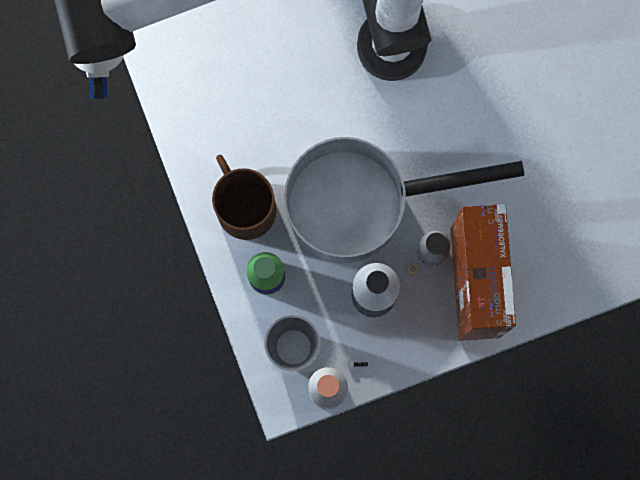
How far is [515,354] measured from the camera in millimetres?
3435

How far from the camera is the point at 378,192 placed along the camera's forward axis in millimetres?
2594

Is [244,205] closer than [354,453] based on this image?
Yes

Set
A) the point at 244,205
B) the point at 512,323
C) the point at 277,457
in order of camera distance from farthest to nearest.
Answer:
1. the point at 277,457
2. the point at 244,205
3. the point at 512,323

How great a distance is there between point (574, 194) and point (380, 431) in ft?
3.151

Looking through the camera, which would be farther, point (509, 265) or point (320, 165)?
point (320, 165)

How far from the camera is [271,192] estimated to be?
2.486 metres

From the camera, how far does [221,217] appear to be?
2.590 metres

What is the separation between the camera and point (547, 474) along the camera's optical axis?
3406 millimetres

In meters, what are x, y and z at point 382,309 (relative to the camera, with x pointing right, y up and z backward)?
(0.085, -0.095, -2.448)

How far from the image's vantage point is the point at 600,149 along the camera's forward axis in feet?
8.547

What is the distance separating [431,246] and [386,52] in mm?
275

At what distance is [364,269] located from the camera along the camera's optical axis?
7.990ft

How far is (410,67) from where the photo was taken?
258.6 cm

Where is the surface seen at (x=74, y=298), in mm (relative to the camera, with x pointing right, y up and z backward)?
(-473, -113, -3451)

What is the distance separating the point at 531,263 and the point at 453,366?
0.614 ft

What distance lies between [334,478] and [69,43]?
5.164ft
